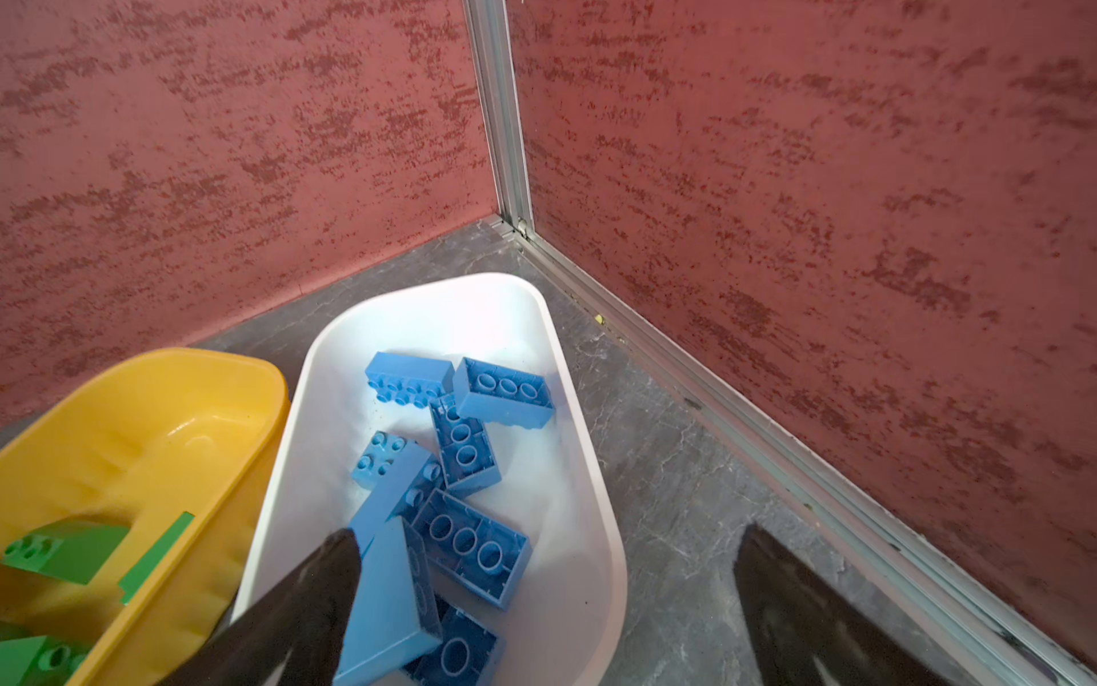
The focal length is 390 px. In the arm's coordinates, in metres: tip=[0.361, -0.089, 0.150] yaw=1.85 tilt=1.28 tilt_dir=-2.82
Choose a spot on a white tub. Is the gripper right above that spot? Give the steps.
White tub: pixel (481, 315)
Where the gripper would land: (576, 657)
Error right in the image: about -0.058 m
Error up in the image: about 0.203 m
Image right, in the arm's axes = (cos(yaw), sin(yaw)) = (cos(1.85), sin(1.85)) = (-0.276, 0.961)
Image up, in the arm's axes = (-sin(yaw), cos(yaw)) = (-0.961, -0.276)
Move = error right * image right + error up * image up = -0.058 * (-0.276, 0.961) + 0.203 * (-0.961, -0.276) = (-0.179, -0.112) m
Target = tip + move = (0.361, -0.089) + (-0.179, -0.112) = (0.182, -0.201) m
Distance to move = sqrt((-0.179)^2 + (-0.112)^2) = 0.211 m
Lined up (within 0.02 m)? 0.211 >= 0.02, so no
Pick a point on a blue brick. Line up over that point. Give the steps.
Blue brick: pixel (474, 549)
Where the gripper would land: (576, 657)
Error right in the image: about -0.049 m
Error up in the image: about 0.041 m
Image right, in the arm's axes = (cos(yaw), sin(yaw)) = (cos(1.85), sin(1.85)) = (-0.276, 0.961)
Image up, in the arm's axes = (-sin(yaw), cos(yaw)) = (-0.961, -0.276)
Move = error right * image right + error up * image up = -0.049 * (-0.276, 0.961) + 0.041 * (-0.961, -0.276) = (-0.026, -0.058) m
Target = tip + move = (0.361, -0.089) + (-0.026, -0.058) = (0.335, -0.147) m
Distance to move = sqrt((-0.026)^2 + (-0.058)^2) = 0.064 m
Already lined up (within 0.02 m)? 0.064 >= 0.02, so no
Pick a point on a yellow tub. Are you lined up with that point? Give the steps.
Yellow tub: pixel (157, 444)
Where the gripper would land: (576, 657)
Error right in the image: about -0.308 m
Error up in the image: about 0.128 m
Image right, in the arm's axes = (cos(yaw), sin(yaw)) = (cos(1.85), sin(1.85)) = (-0.276, 0.961)
Image up, in the arm's axes = (-sin(yaw), cos(yaw)) = (-0.961, -0.276)
Move = error right * image right + error up * image up = -0.308 * (-0.276, 0.961) + 0.128 * (-0.961, -0.276) = (-0.038, -0.331) m
Target = tip + move = (0.361, -0.089) + (-0.038, -0.331) = (0.323, -0.420) m
Distance to move = sqrt((-0.038)^2 + (-0.331)^2) = 0.333 m
Lined up (within 0.02 m)? 0.333 >= 0.02, so no
